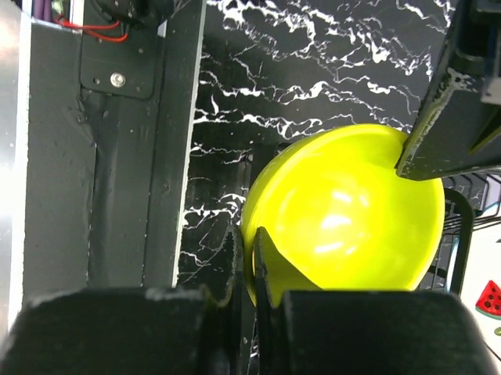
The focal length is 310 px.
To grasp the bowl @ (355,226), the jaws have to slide right.
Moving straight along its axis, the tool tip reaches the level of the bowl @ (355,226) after 23 mm.
